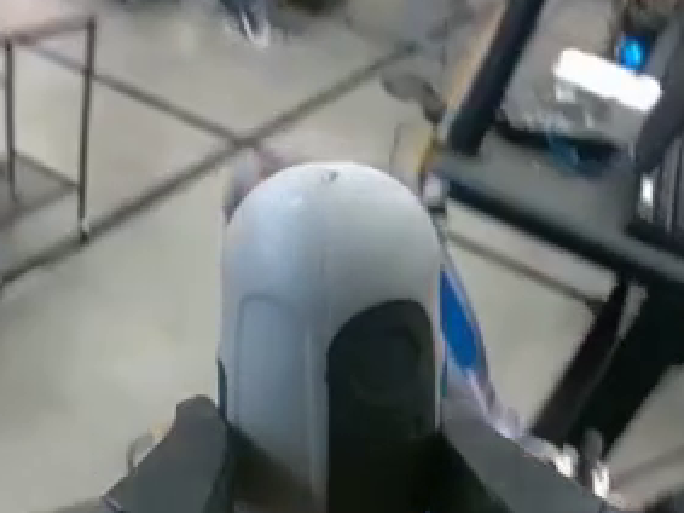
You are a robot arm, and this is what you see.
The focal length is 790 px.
Is the grey-and-black screwdriver located at (320, 342) or is the spot at (320, 117) the farther one from the camera? Answer in a sentence.
Depth comparison of the grey-and-black screwdriver located at (320, 342) and the spot at (320, 117): the farther is the spot at (320, 117).
Can you tell me which is farther away, the spot at (426, 71) or the spot at (653, 197)? Answer in a sentence.
Of the spot at (426, 71) and the spot at (653, 197), the more remote from the camera is the spot at (426, 71).
Tell me how much more distant the spot at (134, 252) is than the spot at (484, 434). Answer in a sentence.
The difference in camera distance, the spot at (134, 252) minus the spot at (484, 434), is 2.31 meters.
